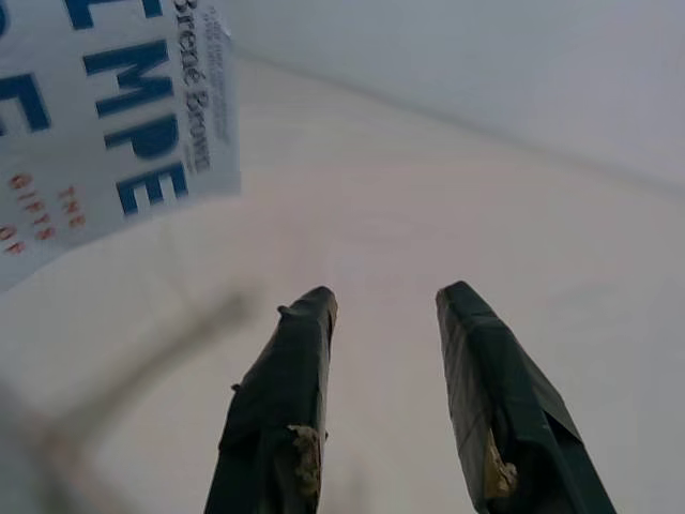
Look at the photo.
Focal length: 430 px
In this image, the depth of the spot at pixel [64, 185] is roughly 223 millimeters.
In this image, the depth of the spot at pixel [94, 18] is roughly 192 millimeters.
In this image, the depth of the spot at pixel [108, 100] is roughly 214 millimeters.
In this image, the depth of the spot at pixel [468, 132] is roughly 849 millimeters.
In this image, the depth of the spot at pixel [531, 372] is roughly 70 millimeters.
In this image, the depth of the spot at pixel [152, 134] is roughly 238 millimeters.
